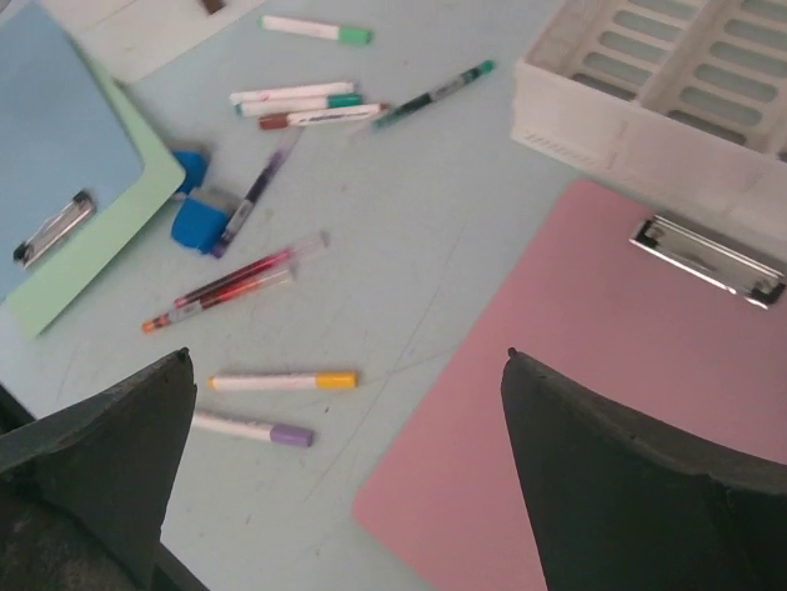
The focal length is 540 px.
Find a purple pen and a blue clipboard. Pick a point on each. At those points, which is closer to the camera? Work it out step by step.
Purple pen: at (291, 134), depth ≈ 50.1 cm
Blue clipboard: at (15, 128), depth ≈ 58.1 cm
Depths: 50.1 < 58.1
Answer: purple pen
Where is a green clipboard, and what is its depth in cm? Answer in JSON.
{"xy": [59, 278], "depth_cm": 51.6}
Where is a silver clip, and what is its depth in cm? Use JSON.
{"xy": [725, 263], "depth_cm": 37.2}
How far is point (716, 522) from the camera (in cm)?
6.2
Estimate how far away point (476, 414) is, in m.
0.386
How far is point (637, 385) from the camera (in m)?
0.366
